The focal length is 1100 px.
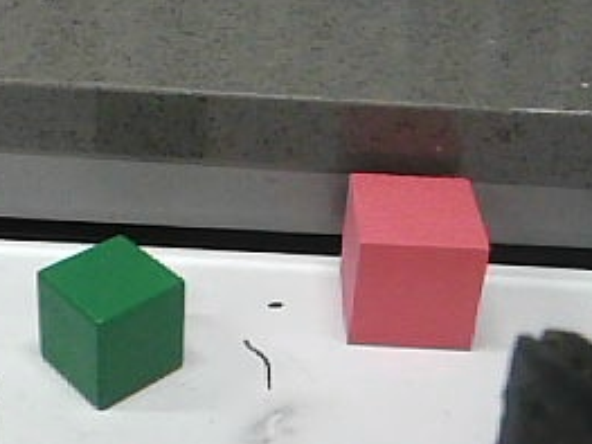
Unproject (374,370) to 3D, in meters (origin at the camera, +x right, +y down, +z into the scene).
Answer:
(0.036, 0.068, 0.522)

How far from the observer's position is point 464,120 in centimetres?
54.8

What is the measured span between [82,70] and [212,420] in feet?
0.61

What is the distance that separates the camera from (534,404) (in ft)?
0.36

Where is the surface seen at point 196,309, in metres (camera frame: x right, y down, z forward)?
(-0.049, 0.043, 0.547)

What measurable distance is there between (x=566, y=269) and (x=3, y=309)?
29.4 cm

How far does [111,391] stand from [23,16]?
227 mm

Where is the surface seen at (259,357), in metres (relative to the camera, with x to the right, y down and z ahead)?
(-0.017, 0.063, 0.522)

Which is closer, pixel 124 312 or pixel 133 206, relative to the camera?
pixel 124 312

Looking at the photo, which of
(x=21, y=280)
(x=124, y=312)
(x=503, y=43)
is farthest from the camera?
(x=503, y=43)

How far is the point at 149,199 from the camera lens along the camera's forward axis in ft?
1.89

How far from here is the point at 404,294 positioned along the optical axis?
0.52 metres

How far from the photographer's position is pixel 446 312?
1.718ft

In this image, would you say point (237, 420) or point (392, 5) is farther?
point (392, 5)

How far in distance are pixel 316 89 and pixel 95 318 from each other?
0.17 meters

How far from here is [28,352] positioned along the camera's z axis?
0.51 meters

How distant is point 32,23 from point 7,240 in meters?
0.12

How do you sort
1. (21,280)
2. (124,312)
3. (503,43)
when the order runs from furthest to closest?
(503,43) > (21,280) > (124,312)

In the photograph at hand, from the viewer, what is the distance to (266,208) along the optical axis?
0.58 m

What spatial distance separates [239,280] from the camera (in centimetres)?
56.8

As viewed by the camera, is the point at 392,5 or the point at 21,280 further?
the point at 392,5

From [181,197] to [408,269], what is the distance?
0.437ft

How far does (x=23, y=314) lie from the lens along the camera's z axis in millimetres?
531
